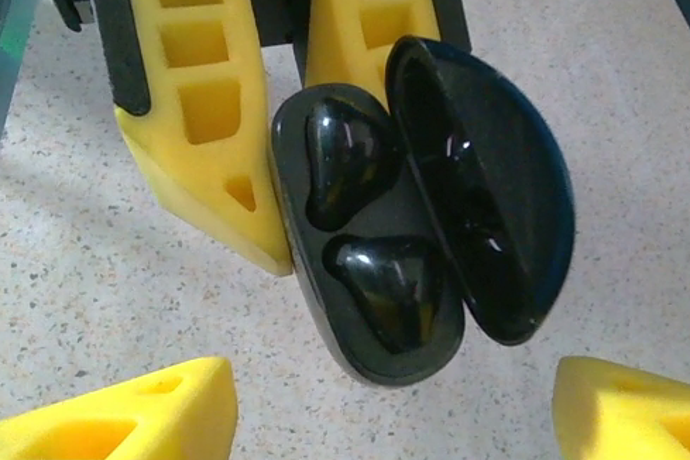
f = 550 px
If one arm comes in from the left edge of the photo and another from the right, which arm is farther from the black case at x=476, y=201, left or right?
left

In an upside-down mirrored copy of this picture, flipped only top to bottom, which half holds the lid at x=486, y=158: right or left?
right

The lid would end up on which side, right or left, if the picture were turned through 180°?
left

